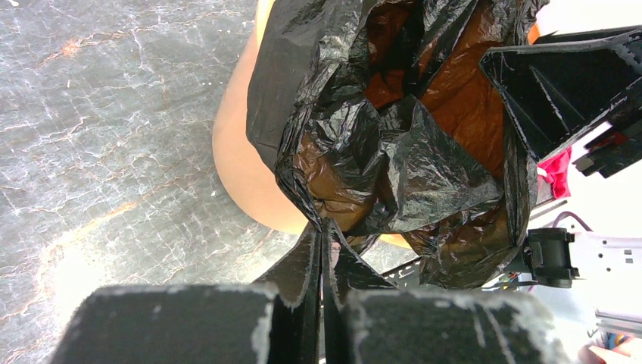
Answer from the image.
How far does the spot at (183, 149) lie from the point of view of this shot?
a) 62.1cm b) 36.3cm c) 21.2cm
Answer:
b
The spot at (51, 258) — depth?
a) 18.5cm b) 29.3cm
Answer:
b
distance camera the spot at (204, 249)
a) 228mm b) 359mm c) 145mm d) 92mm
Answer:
b
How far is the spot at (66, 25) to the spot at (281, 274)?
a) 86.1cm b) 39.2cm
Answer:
b
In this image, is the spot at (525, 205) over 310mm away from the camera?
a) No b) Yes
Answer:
a
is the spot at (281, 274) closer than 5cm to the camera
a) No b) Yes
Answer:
a
